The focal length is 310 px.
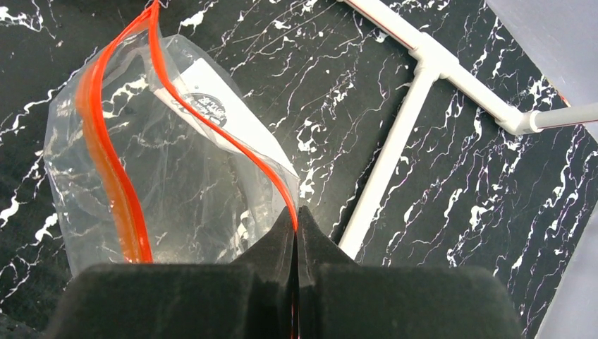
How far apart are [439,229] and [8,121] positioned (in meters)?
0.532

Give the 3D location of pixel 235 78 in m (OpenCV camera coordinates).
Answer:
(-0.075, -0.111, 0.358)

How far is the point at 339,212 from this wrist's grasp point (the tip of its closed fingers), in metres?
0.261

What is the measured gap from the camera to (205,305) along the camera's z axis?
31 millimetres

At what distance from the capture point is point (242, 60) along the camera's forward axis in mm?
361

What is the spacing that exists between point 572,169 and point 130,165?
2.389ft

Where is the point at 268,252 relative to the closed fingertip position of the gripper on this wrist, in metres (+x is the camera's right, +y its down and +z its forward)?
(-0.001, 0.006, -0.060)

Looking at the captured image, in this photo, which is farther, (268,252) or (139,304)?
(268,252)

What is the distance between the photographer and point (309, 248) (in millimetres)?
93

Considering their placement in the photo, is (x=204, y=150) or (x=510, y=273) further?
(x=510, y=273)

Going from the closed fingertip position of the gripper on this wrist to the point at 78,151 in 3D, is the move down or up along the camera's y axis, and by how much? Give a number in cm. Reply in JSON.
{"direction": "up", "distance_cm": 3.9}

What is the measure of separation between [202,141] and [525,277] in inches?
22.30

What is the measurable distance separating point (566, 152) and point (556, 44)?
0.196 metres

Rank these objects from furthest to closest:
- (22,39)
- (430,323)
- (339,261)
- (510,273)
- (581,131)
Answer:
1. (581,131)
2. (510,273)
3. (22,39)
4. (339,261)
5. (430,323)

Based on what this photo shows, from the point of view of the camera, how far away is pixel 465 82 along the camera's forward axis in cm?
44.6

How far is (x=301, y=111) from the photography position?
1.262 ft

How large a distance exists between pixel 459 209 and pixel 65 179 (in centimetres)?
51.2

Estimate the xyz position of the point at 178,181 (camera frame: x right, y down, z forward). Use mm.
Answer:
(-136, 10, 343)

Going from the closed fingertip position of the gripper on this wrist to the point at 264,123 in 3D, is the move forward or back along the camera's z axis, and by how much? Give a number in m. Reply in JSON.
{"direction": "forward", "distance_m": 0.220}

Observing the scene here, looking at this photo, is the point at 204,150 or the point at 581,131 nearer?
the point at 204,150

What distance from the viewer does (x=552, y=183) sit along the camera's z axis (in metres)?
0.543

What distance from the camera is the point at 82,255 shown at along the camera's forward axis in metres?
0.306

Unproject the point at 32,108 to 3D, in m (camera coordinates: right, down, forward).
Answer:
(-0.259, -0.062, 0.293)

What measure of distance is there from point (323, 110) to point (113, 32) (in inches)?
9.74

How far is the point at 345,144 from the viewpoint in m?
0.405

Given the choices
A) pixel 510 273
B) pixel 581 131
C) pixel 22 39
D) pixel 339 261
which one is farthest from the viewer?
pixel 581 131

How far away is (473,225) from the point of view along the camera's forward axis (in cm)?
47.9
